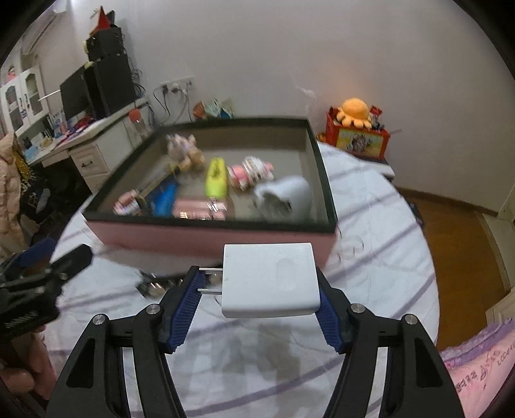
| nearer the camera, the white charger or the yellow highlighter | The white charger |
| the white charger real width | 48 mm |
